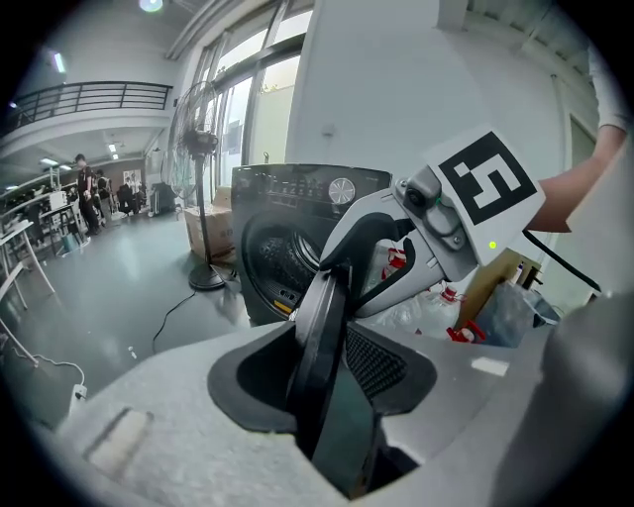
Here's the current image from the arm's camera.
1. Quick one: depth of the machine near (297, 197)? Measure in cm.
It's roughly 39.8 centimeters from the lens.
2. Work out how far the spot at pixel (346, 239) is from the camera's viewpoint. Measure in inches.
Close to 6.3 inches.
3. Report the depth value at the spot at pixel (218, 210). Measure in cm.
Its depth is about 126.1 centimeters.
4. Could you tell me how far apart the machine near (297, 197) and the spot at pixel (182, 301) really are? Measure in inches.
roughly 43.9 inches
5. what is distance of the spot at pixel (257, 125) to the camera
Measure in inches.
Its depth is about 58.7 inches.
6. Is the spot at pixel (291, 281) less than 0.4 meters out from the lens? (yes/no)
no
